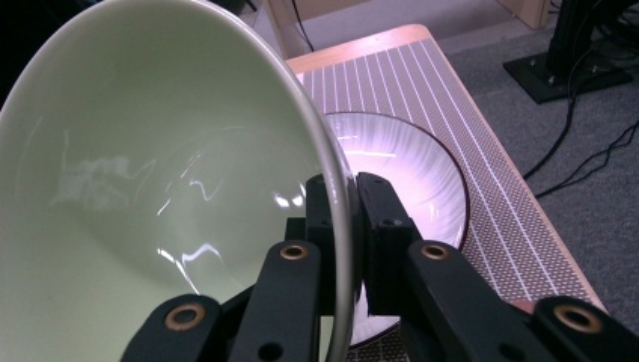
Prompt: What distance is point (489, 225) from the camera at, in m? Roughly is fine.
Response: about 0.20 metres

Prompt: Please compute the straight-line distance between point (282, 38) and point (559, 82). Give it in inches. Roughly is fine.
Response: about 46 inches

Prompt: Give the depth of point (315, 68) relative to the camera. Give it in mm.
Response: about 401 millimetres

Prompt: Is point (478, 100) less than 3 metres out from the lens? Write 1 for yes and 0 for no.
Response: 1

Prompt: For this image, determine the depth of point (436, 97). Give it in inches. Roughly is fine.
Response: about 12 inches

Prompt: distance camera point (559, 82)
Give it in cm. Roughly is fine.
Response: about 119 centimetres

